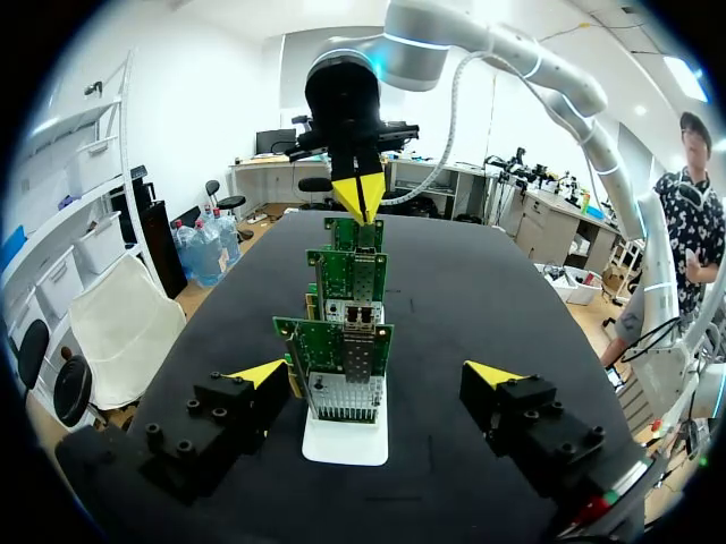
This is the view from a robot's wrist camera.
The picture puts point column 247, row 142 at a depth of 2408 mm.
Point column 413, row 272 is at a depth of 445 mm.
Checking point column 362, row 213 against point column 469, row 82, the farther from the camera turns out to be point column 469, row 82.
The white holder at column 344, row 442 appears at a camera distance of 184 mm.
